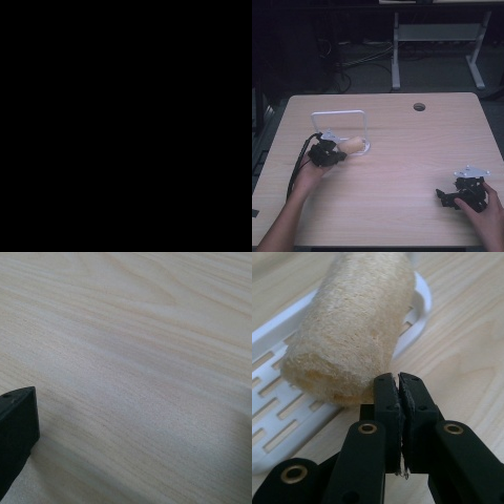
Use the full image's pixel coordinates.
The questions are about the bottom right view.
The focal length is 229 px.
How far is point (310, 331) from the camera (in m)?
0.101
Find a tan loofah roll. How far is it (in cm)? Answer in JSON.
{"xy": [350, 331], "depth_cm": 10.5}
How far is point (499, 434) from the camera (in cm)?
13.2
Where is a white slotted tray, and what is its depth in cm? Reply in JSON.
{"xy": [252, 404], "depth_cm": 13.0}
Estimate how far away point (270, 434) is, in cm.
12.5
